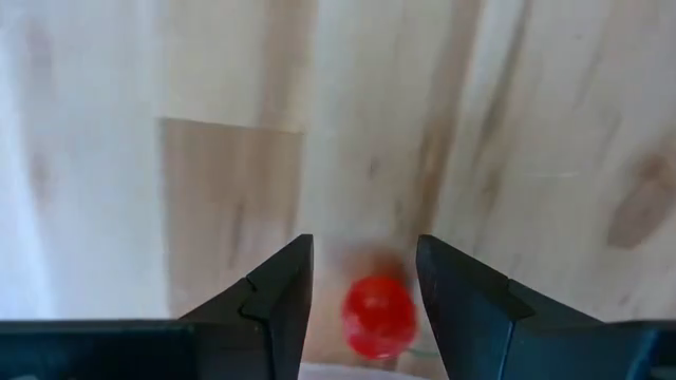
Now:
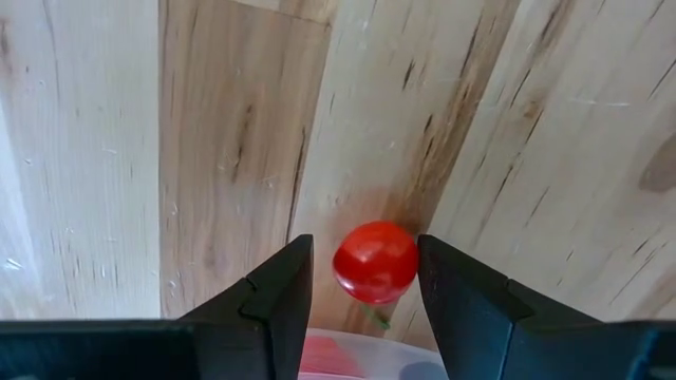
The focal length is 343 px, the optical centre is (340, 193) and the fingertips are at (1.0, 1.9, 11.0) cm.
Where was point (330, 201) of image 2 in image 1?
[323, 263]
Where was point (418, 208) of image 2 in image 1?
[407, 263]
